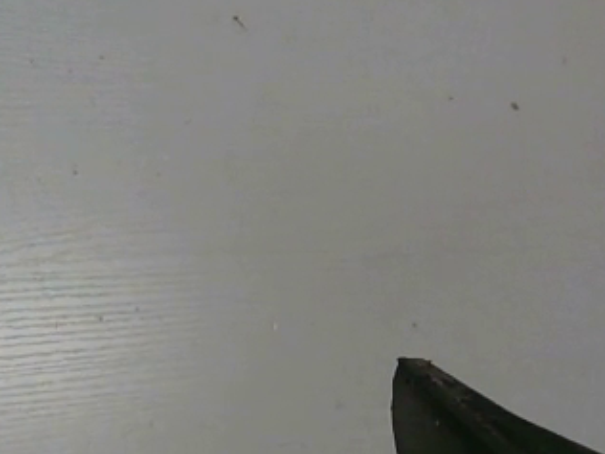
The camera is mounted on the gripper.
depth to pixel column 119, row 45: 39.4 centimeters
pixel column 284, row 317 depth from viewpoint: 39.1 centimeters
farther of pixel column 150, row 364 and pixel column 360, row 267: pixel column 360, row 267
lens-to-pixel column 64, row 259 distance: 34.1 centimeters
pixel column 519, row 223 z-depth: 50.2 centimeters
camera depth of pixel column 272, row 16: 45.3 centimeters
measured distance pixel column 119, row 45 to pixel column 284, row 317: 16.7 centimeters
